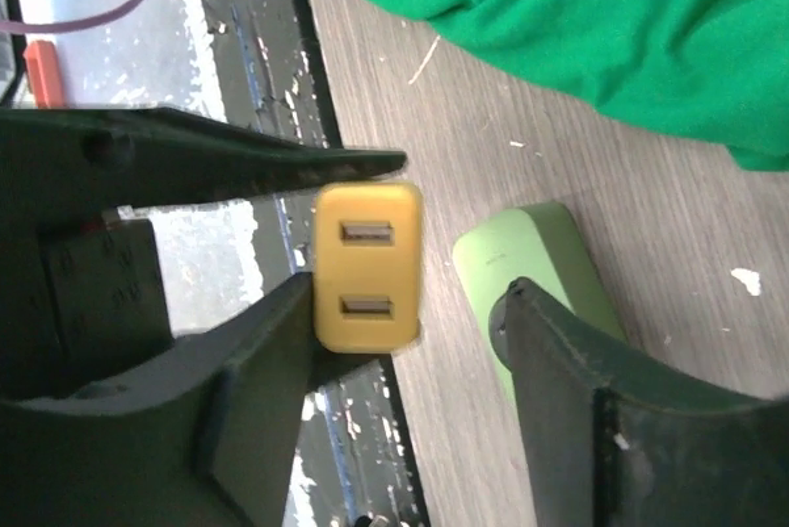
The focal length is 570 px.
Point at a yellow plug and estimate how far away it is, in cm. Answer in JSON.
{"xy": [366, 212], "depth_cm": 13.5}
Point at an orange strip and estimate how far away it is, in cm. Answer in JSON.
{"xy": [42, 61], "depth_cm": 67.2}
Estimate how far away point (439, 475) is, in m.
0.305
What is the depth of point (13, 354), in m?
0.112
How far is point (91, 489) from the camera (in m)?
0.054
